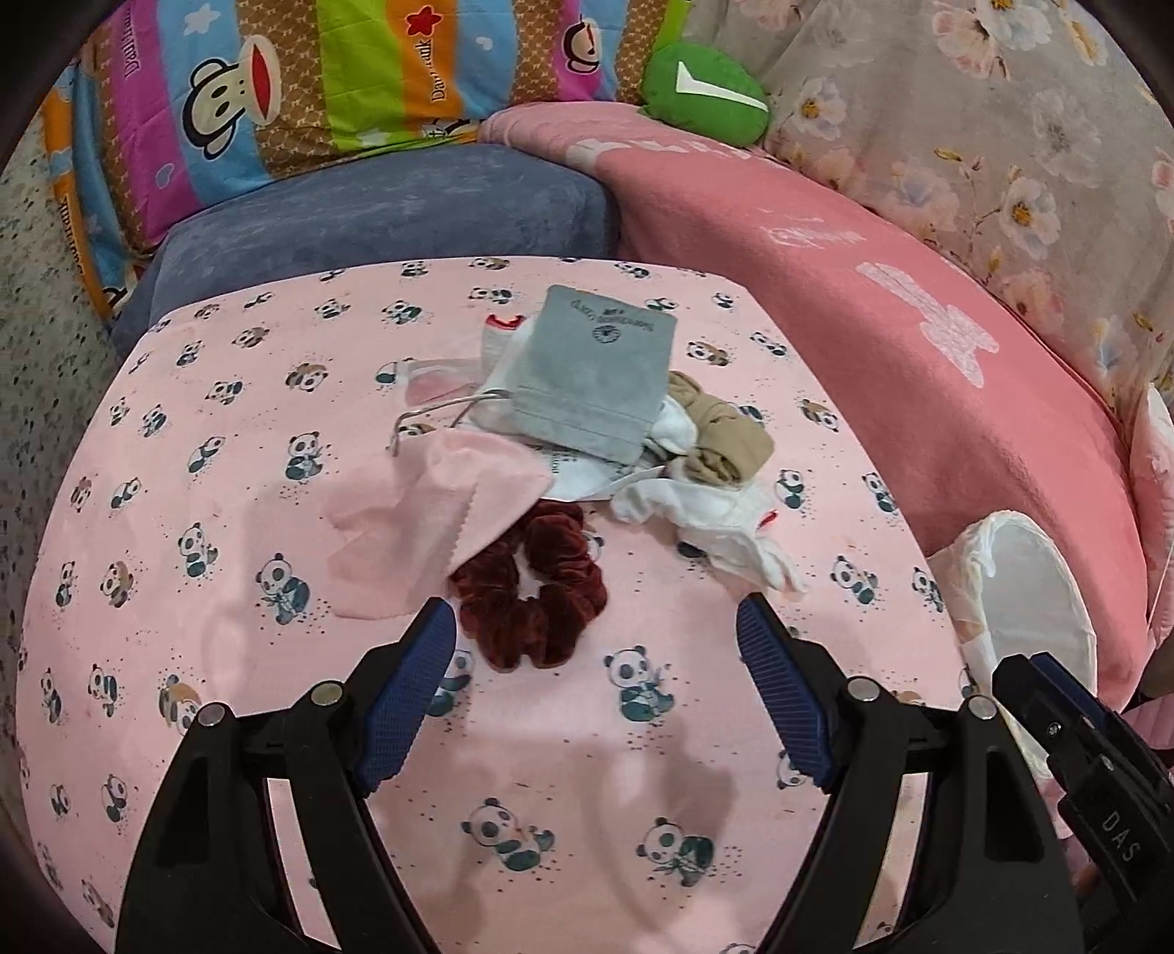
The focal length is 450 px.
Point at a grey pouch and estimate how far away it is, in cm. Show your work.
Location: (595, 366)
Opposite edges: (521, 354), (664, 394)
Size in the image = sqrt((664 - 521)**2 + (394 - 354)**2) = 148 px
Physical size ~ 7.5 cm
Depth = focal length * physical size / size in the image = 450 * 7.5 / 148 = 22.8 cm
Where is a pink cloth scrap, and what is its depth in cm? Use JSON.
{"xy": [432, 506], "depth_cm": 19.5}
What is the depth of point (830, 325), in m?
0.438
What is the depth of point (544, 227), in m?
0.599
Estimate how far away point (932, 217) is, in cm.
69.2
